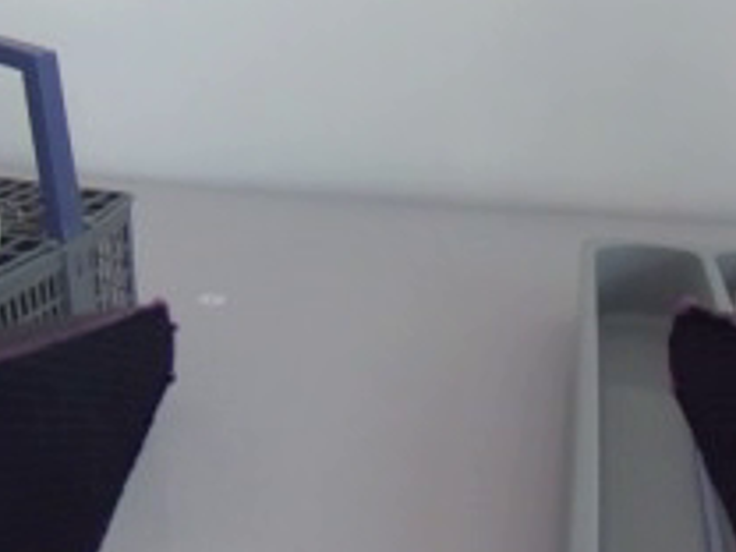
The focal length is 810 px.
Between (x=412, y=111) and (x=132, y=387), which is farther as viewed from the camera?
(x=412, y=111)

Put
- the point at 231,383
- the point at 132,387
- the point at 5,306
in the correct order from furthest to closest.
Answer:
the point at 231,383 > the point at 5,306 > the point at 132,387

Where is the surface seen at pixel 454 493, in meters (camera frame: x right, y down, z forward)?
(0.041, 0.109, 0.388)

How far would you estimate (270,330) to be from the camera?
1.807 feet

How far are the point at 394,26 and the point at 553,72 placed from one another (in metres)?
0.165

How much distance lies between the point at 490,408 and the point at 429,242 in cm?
27.3

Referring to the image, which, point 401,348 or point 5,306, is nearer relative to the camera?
point 5,306

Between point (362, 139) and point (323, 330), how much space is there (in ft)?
1.045

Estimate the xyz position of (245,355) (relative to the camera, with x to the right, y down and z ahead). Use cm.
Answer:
(-7.9, 5.3, 51.9)

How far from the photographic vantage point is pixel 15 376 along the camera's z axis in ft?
0.233

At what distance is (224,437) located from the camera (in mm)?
432

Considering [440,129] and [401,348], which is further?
[440,129]

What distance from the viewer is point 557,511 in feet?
1.219

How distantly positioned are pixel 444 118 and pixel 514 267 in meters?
0.204

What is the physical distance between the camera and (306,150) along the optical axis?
83.5 cm

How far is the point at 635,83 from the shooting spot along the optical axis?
29.25 inches

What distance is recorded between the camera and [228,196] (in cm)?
82.5

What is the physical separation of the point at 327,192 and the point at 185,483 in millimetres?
497

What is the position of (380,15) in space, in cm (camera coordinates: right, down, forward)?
(1.1, -25.6, 76.6)

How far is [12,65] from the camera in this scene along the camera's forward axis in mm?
337

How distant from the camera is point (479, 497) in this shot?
1.266ft

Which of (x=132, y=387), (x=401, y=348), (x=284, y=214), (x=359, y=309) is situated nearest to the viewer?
(x=132, y=387)

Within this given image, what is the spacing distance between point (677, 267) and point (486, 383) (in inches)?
6.37
